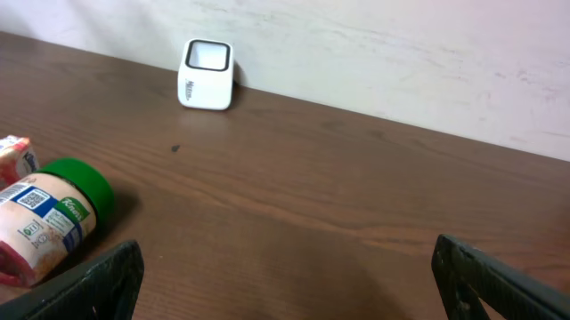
**Question:** Toward the small white rounded barcode scanner at (207, 63), how far does the jar at (56, 204) need to go in each camera direction: left/right, up/down, forward/back? (Unit: cm)
**Answer:** Right by 4 centimetres, then up by 20 centimetres, then forward by 28 centimetres

**Question:** Please say whether the small white rounded barcode scanner is narrow enough for gripper fingers that open to 20 centimetres.
**Answer:** Yes

